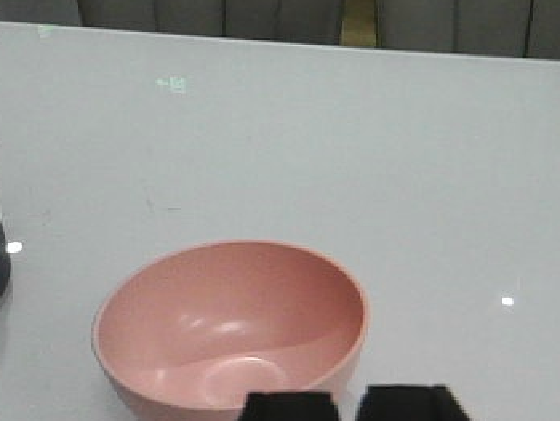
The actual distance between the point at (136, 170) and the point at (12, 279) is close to 16 centimeters.
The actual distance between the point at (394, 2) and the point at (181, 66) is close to 46 centimeters.
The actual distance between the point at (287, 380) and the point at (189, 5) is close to 111 centimeters.
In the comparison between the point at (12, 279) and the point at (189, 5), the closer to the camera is the point at (12, 279).
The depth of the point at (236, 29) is 142 centimeters.
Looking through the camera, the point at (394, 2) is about 120 centimeters away.
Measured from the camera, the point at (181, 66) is 86 centimeters away.
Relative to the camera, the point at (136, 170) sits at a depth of 65 centimeters.
